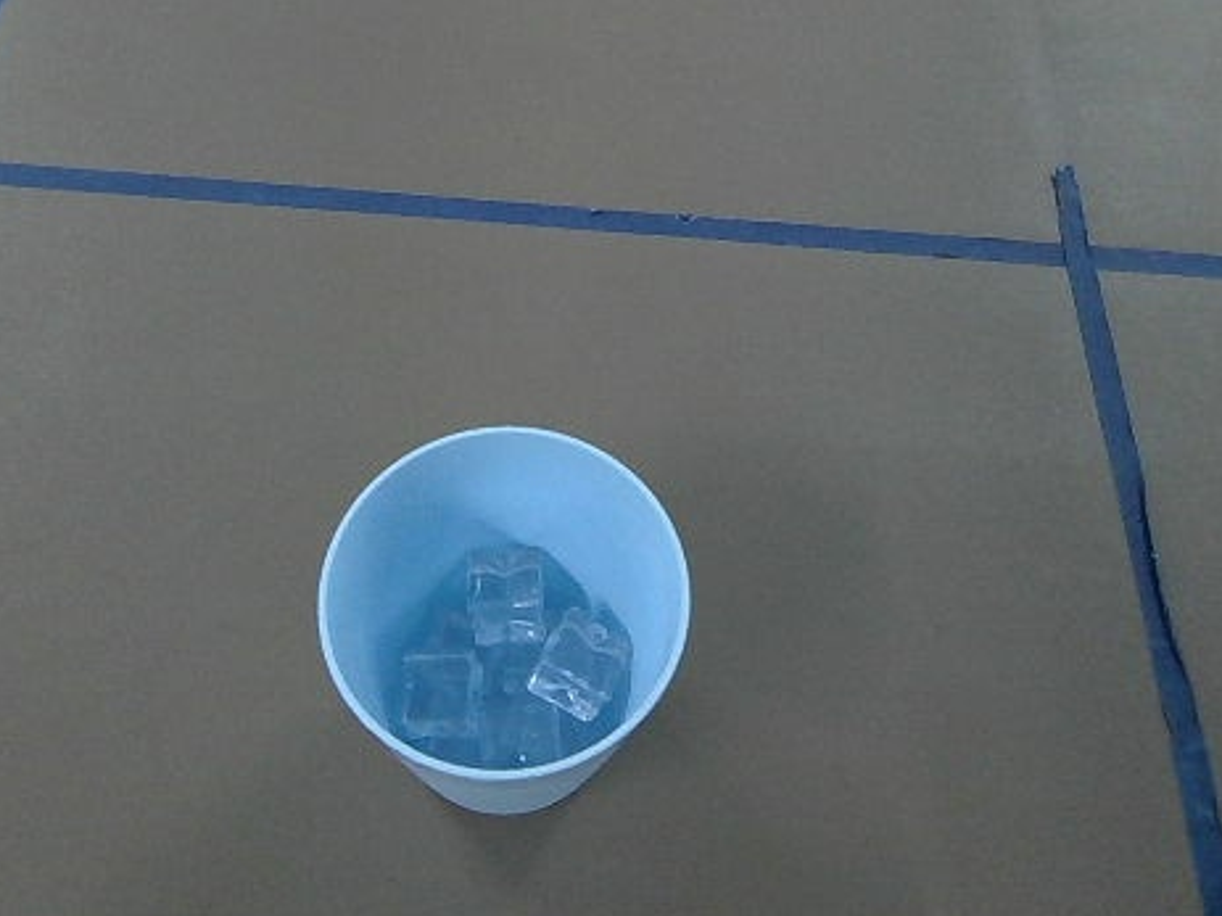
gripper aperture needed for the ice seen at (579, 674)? 0.021 m
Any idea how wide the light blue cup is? 0.085 m
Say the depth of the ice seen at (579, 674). 0.305 m
